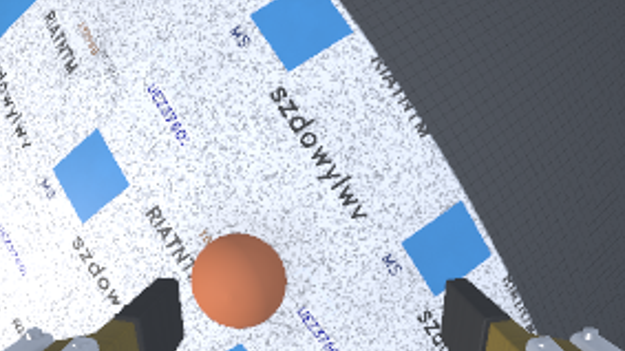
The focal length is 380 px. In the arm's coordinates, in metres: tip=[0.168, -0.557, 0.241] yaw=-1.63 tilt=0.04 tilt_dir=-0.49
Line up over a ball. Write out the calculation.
Ball: at (239, 281)
Spot straight below the gripper: (308, 229)
Offset right in the image ≈ -0.043 m
Offset up in the image ≈ -0.021 m
Image right, in the arm's axes = (cos(yaw), sin(yaw)) = (cos(-1.63), sin(-1.63)) = (-0.059, -0.998)
Image up, in the arm's axes = (-sin(yaw), cos(yaw)) = (0.998, -0.059)
Move = offset right * image right + offset up * image up = -0.043 * (-0.059, -0.998) + (-0.021) * (0.998, -0.059) = (-0.018, 0.044) m
New position = tip + move = (0.168, -0.557) + (-0.018, 0.044) = (0.150, -0.513) m
Length of the move = sqrt((-0.018)^2 + 0.044^2) = 0.048 m
Lined up already (within 0.02 m)? 0.048 >= 0.02, so no
